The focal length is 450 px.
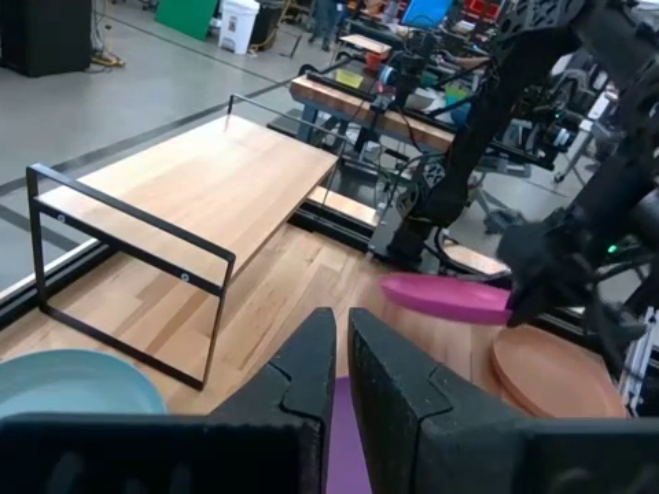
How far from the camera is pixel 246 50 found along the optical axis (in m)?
5.388

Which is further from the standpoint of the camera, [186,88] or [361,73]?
[186,88]

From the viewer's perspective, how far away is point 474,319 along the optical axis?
527mm

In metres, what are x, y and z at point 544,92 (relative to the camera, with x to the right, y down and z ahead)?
(0.858, -0.619, 1.824)

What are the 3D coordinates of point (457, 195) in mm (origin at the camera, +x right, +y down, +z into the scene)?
(198, -80, 702)

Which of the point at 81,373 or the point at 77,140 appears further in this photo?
the point at 77,140

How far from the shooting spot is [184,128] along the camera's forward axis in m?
3.247

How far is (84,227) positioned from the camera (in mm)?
387

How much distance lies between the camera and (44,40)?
10.285 feet

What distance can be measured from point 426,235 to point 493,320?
0.857 feet

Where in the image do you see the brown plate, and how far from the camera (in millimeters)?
(556,371), 667 millimeters

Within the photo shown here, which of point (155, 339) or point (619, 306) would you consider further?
point (155, 339)

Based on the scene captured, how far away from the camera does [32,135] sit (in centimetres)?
250.8

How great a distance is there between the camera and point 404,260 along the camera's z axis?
77.3cm

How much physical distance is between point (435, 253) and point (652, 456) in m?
0.756

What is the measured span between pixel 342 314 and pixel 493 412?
0.573 m

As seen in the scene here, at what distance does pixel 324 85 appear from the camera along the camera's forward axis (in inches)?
75.48

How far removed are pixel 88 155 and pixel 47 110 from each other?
671 mm
